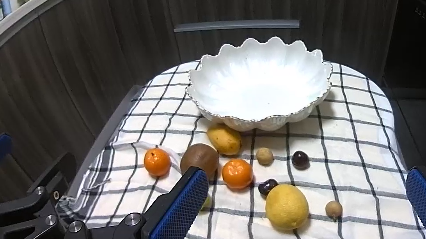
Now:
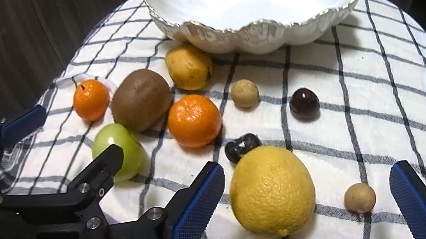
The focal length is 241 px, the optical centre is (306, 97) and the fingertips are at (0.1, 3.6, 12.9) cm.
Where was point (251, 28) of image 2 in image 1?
[266, 119]
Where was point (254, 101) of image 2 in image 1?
[270, 160]
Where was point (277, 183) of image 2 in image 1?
[290, 200]
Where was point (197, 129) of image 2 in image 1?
[242, 178]
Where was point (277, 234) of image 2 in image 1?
[290, 227]
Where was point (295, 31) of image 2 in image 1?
[292, 117]
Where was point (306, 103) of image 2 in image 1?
[301, 159]
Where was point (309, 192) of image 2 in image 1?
[305, 204]
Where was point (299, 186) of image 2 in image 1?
[301, 201]
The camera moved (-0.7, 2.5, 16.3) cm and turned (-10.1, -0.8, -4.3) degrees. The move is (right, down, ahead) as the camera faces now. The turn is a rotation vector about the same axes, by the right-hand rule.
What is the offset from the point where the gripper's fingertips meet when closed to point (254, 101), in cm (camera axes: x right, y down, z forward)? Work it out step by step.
Same point in image 1: (270, 160)
Lens distortion: small
Corrected for the turn = (270, 160) rotated by (10.1, 0.8, 4.3) degrees = (272, 114)
Shift in x = 272 - 254 = 18 px
Pixels from centre = 272 - 306 = -34 px
Depth = (focal length * move right - pixels from centre * move ahead) / shift = (241 * (-0.7) - (-34) * 16.3) / 18 = (-168.7 - (-554.2)) / 18 = 385.5 / 18 = 21.4 cm
Right of the camera = (x - centre x) * depth / focal length = (254 - 306) * 21.4 / 241 = -4.6 cm
Down from the camera = (y - centre y) * depth / focal length = (101 - 97) * 21.4 / 241 = 0.4 cm
From the fingertips = (right, down, depth) - fingertips = (-4.6, 0.4, 21.4) - (0.1, 3.6, 12.9) = (-4.7, -3.2, 8.5) cm
Is that point where the fingertips would close? no
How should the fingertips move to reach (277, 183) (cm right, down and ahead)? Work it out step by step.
Same point in image 1: (290, 200)
Lens distortion: too large to triangulate
Depth by eye ≈ 12.9 cm
Right of the camera ≈ -1.6 cm
Down from the camera ≈ 4.8 cm
From the fingertips = (right, down, depth) - fingertips = (-1.6, 4.8, 12.9) - (0.1, 3.6, 12.9) = (-1.7, 1.2, 0.0) cm
Is that point where the fingertips would close? maybe
